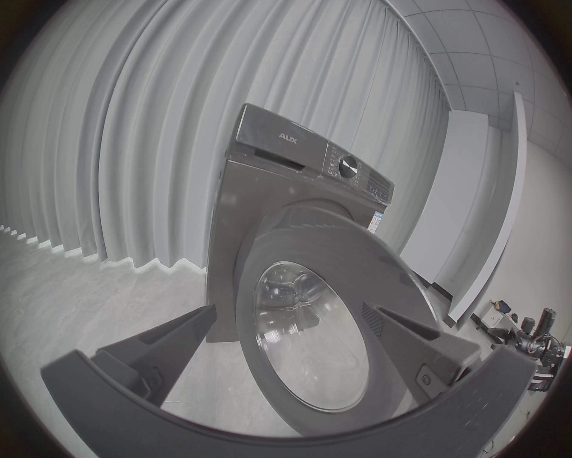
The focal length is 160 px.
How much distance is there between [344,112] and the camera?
0.850 metres

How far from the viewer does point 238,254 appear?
373 mm

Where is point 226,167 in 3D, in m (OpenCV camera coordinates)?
(-0.119, -0.125, 0.291)

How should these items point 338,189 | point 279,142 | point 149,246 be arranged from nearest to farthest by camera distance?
point 279,142, point 338,189, point 149,246

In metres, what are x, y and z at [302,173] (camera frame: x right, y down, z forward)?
(0.042, -0.131, 0.352)

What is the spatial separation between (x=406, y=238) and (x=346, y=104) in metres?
2.189

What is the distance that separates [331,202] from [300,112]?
2.133 feet

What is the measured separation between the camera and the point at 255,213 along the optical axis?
357 mm

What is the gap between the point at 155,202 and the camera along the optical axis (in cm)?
66.5

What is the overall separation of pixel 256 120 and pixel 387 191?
506 millimetres

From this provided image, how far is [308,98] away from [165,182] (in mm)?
884

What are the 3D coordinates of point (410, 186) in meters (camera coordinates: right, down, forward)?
(1.495, -0.509, 1.503)

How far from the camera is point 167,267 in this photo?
818 mm

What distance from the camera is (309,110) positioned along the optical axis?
2.420 feet

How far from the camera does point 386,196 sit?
1.670 feet

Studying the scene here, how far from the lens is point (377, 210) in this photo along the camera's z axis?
20.88 inches

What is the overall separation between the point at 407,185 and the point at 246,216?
1.938m

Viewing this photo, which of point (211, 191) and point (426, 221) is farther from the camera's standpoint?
point (426, 221)

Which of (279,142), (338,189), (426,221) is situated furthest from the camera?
(426,221)

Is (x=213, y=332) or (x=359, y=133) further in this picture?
(x=359, y=133)

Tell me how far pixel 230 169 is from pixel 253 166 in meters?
0.048

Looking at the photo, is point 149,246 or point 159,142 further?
point 149,246

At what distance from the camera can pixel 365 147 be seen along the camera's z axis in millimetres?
1024
